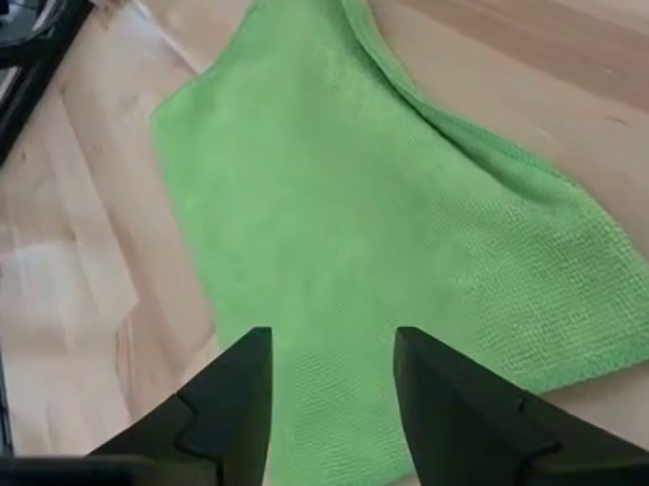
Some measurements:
Say which is nearer to the lens: pixel [567, 287] or pixel [319, 240]. pixel [567, 287]
Which has the larger distance to the camera, pixel [57, 221] or pixel [364, 29]? pixel [57, 221]
So is pixel [203, 325] further from the camera than 50 centimetres, would you say? no
Tell me how far into the scene pixel [50, 95] sits, measured from the camera. Write numbers in words. sixty-one centimetres
Compute the norm of the vector from pixel [57, 221] to pixel [567, 287]. Write numbers in words. forty-seven centimetres
